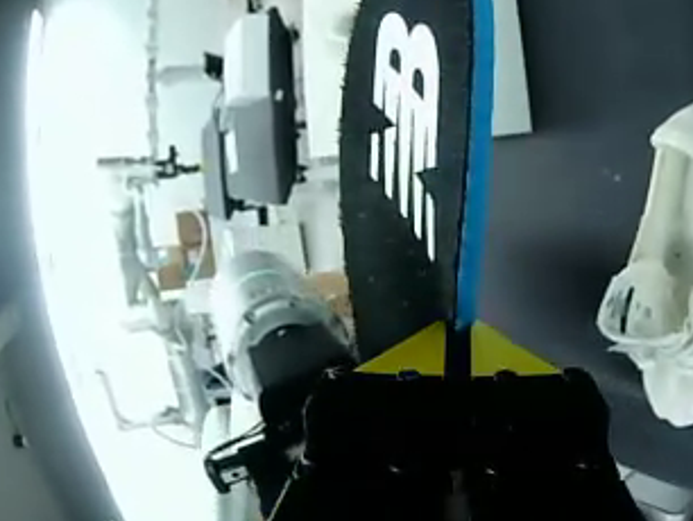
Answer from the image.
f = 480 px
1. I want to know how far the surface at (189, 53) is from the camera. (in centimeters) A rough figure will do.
433cm
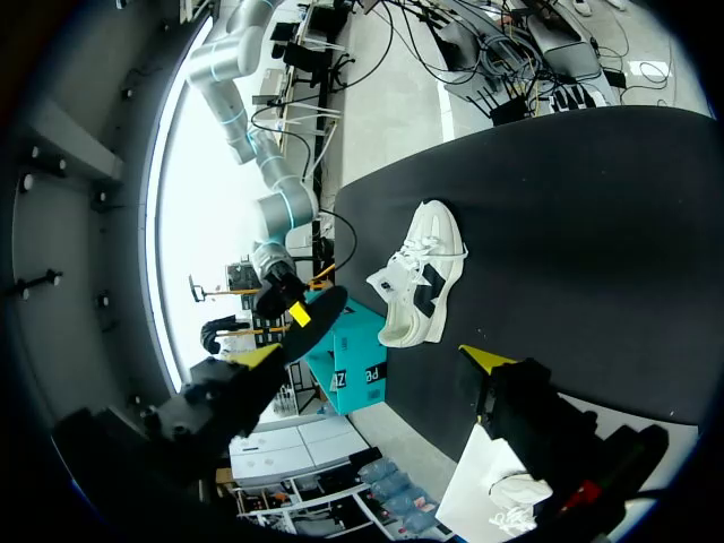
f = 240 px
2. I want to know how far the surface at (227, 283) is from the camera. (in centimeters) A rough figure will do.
261cm
